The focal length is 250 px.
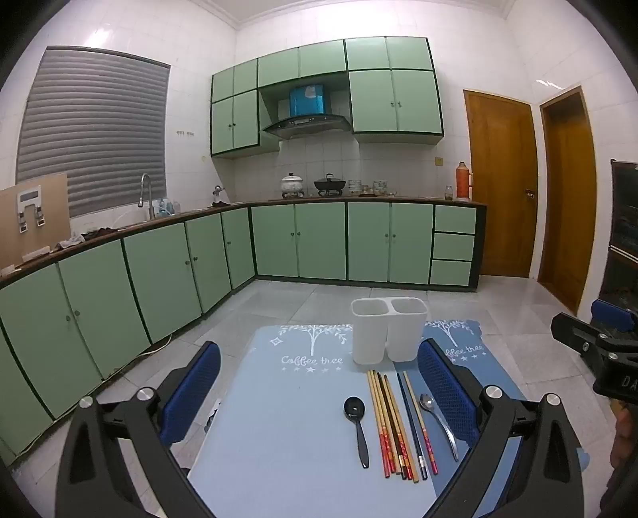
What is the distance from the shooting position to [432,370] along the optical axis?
0.09 metres

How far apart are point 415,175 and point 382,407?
7.647 feet

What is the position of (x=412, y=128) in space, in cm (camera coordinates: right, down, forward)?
(76.6, -117.9, 166.7)

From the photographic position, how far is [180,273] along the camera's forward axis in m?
1.44

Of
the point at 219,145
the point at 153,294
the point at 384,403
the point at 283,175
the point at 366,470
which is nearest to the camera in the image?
the point at 366,470

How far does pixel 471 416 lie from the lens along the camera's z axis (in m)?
0.06

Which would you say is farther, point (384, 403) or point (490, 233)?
point (490, 233)

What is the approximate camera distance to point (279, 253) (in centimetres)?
230.0

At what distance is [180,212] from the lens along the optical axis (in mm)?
1971

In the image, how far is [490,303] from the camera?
65.40 inches

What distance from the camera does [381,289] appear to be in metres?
2.07

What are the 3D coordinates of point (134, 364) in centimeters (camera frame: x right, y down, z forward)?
(-113.5, 57.4, 109.8)

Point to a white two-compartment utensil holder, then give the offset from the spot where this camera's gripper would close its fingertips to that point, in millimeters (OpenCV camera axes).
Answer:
(389, 329), offset (136, 78, 322)

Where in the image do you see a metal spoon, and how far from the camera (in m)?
(427, 402), 0.351 m

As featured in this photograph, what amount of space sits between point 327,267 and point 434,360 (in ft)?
6.94

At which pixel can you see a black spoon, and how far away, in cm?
(356, 420), 33.8 cm

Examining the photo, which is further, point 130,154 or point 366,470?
point 130,154

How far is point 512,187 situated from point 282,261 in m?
2.55

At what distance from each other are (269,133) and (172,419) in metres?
2.63

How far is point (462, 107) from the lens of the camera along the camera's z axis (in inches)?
69.10
